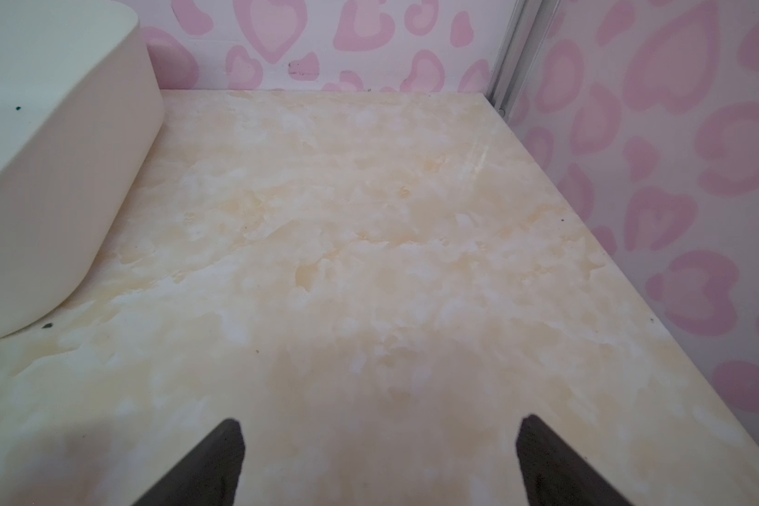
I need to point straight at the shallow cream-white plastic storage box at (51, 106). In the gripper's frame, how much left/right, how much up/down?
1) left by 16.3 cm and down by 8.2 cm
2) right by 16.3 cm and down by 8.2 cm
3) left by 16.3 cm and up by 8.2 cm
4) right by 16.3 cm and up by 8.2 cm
3)
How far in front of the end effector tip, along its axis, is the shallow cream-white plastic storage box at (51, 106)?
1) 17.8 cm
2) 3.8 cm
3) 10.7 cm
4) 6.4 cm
3)
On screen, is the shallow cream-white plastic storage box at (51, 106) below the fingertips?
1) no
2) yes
1)
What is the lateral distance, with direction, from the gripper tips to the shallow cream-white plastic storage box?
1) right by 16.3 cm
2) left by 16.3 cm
2)
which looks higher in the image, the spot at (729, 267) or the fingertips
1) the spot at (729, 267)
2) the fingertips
1)
